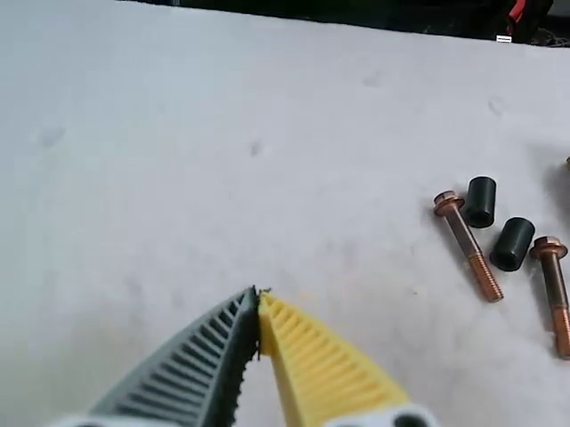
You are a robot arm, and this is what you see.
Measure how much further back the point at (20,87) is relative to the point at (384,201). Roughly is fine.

8 centimeters

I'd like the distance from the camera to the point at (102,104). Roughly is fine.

33 centimeters

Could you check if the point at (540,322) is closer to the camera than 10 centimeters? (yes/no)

no

